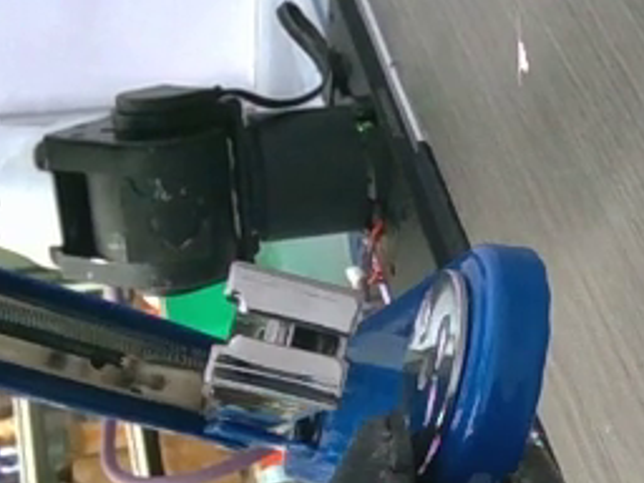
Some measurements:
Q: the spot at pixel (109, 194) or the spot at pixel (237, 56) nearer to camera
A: The spot at pixel (109, 194).
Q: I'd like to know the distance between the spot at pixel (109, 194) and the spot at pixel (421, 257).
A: 13.6 cm.
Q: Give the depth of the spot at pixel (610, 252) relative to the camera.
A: 32.5 cm.
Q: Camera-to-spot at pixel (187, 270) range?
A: 49.3 cm.
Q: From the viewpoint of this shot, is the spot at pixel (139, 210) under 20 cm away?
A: No.
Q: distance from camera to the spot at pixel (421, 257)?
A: 48.1 cm.
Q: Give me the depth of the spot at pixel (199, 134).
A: 48.9 cm.
